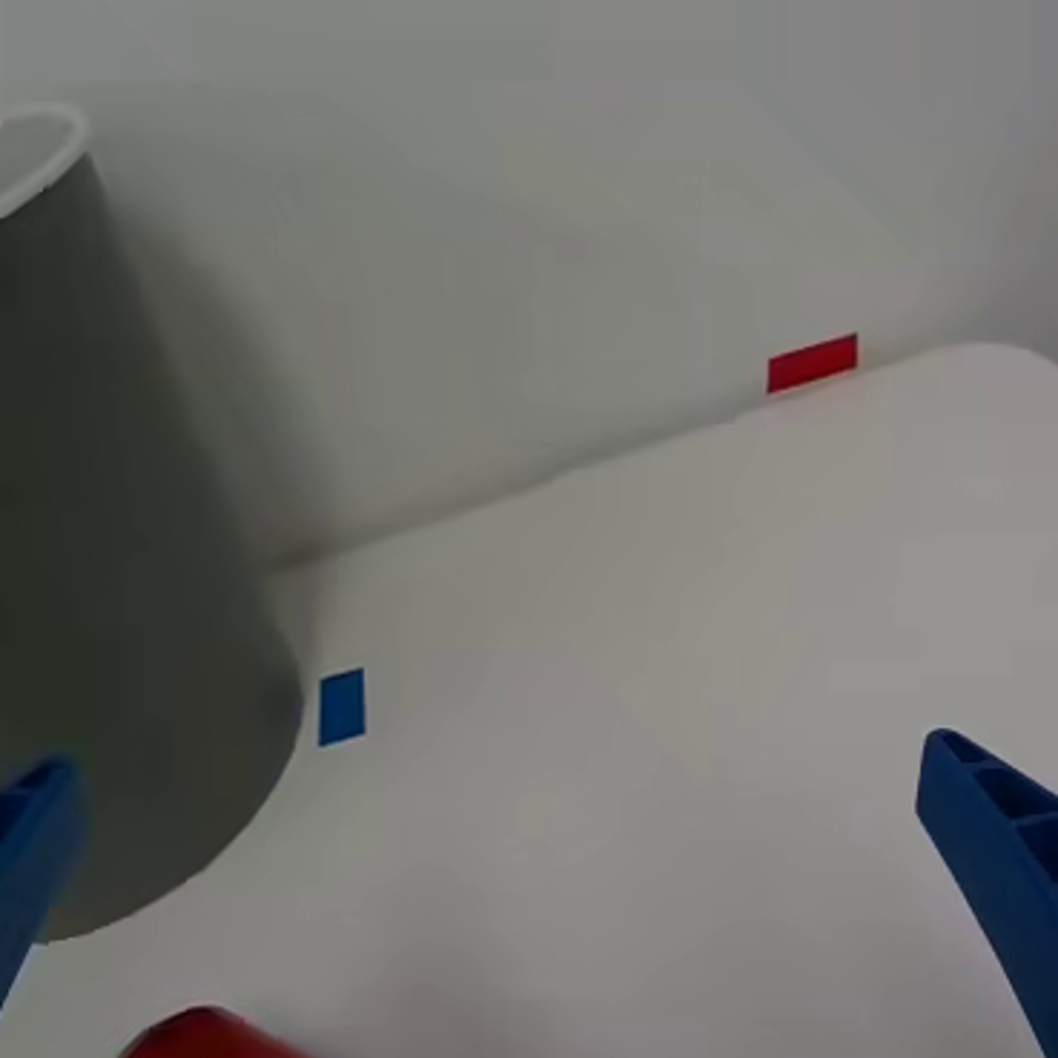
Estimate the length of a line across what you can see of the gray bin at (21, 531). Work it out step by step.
Physical span ≈ 27.8 cm
Edge pixels: (61, 107), (61, 939)
Span in pixels = 939 - 107 = 832 px
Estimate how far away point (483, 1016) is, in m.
0.315
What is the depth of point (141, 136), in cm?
41.7
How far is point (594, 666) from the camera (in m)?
0.417
